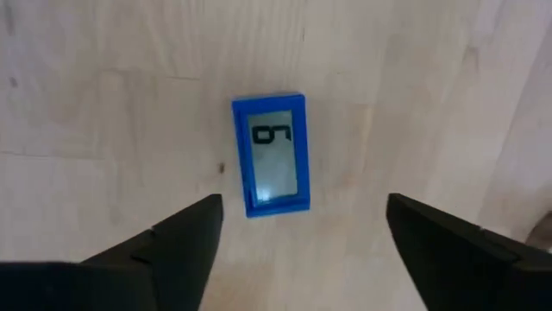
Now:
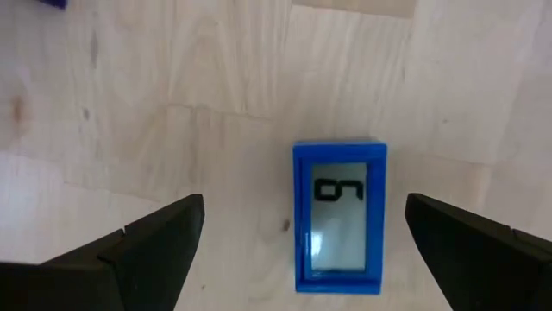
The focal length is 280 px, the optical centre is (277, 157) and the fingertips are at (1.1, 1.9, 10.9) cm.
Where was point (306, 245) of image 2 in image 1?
[251, 181]
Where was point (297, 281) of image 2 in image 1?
[248, 209]
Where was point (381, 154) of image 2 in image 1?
[301, 102]
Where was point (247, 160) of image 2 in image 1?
[182, 116]
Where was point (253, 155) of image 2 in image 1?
[186, 111]
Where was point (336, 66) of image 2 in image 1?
[249, 28]
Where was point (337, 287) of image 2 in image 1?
[278, 209]
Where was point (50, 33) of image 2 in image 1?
out of view
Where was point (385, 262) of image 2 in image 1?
[310, 185]
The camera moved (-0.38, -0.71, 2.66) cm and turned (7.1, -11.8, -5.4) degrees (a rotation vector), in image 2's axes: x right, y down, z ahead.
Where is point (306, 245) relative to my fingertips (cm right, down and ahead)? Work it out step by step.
Same point in image 1: (251, 181)
Lens distortion: small
Corrected for the turn = (251, 181) rotated by (-7.1, 11.8, 5.4) degrees = (305, 217)
Parallax in y = 217 − 245 = -28 px
Pixels from centre = 217 − 157 = 60 px
Depth = (focal length × move down − pixels from centre × move ahead) / parallax = (280 × (-0.71) − 60 × 2.66) / (-28) = (-198.8 − 159.6) / (-28) = -358.4 / (-28) = 12.8 cm
Right of the camera = (x − centre x) × depth / focal length = (306 − 277) × 12.8 / 280 = 1.3 cm
Down from the camera = (y − centre y) × depth / focal length = (245 − 157) × 12.8 / 280 = 4.0 cm
From the fingertips = (right, down, depth) − fingertips = (1.3, 4.0, 12.8) − (1.1, 1.9, 10.9) = (0.2, 2.1, 1.9) cm
Would closing now pinch that exact spot? no
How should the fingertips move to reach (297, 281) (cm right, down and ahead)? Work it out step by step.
Same point in image 1: (248, 209)
Lens distortion: small
Corrected for the turn = (248, 209) rotated by (-7.1, 11.8, 5.4) degrees = (299, 246)
Parallax in y = 246 − 281 = -35 px
Pixels from centre = 246 − 157 = 89 px
Depth = (focal length × move down − pixels from centre × move ahead) / parallax = (280 × (-0.71) − 89 × 2.66) / (-35) = (-198.8 − 236.74) / (-35) = -435.54 / (-35) = 12.4 cm
Right of the camera = (x − centre x) × depth / focal length = (297 − 277) × 12.4 / 280 = 0.9 cm
Down from the camera = (y − centre y) × depth / focal length = (281 − 157) × 12.4 / 280 = 5.5 cm
From the fingertips = (right, down, depth) − fingertips = (0.9, 5.5, 12.4) − (1.1, 1.9, 10.9) = (-0.2, 3.6, 1.5) cm
Would closing now pinch that exact spot? no
